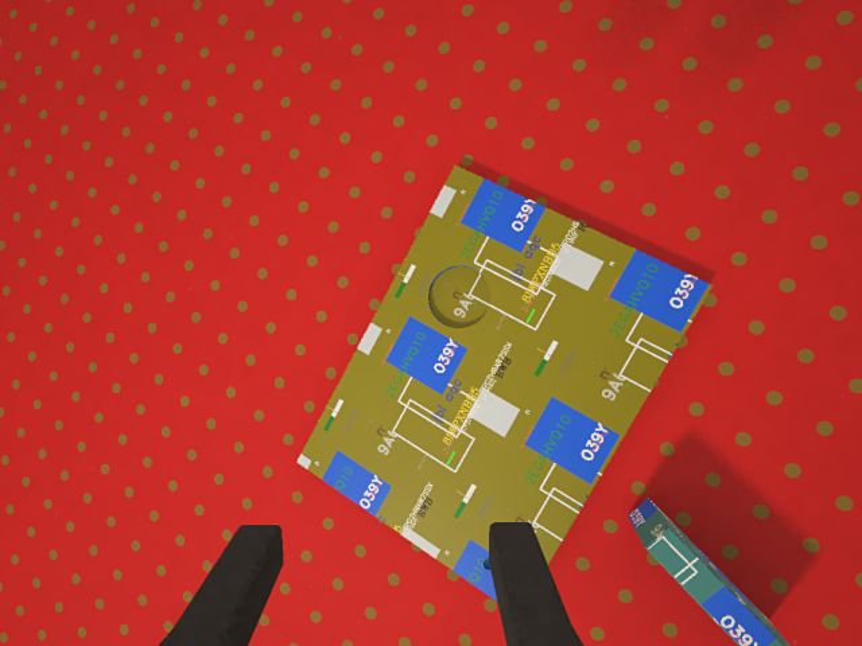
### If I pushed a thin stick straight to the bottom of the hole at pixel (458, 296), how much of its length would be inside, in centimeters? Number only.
0.4

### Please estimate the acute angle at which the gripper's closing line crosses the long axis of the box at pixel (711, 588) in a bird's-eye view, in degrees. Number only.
46

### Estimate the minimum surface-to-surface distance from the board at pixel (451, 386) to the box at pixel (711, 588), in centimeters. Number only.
2.3

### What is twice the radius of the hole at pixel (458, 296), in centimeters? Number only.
3.7

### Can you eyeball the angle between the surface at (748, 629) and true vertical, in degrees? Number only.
90

